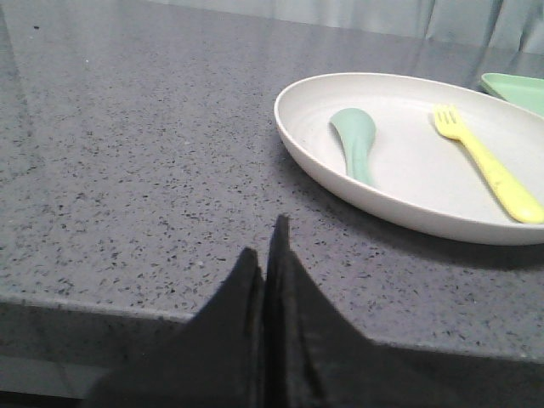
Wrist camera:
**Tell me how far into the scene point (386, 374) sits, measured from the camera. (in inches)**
2.4

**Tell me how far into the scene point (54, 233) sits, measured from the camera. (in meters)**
0.204

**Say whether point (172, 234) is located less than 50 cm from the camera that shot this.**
Yes

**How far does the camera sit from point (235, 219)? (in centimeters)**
22.9

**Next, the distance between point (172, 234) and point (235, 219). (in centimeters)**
3.5

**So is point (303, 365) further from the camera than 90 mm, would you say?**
No

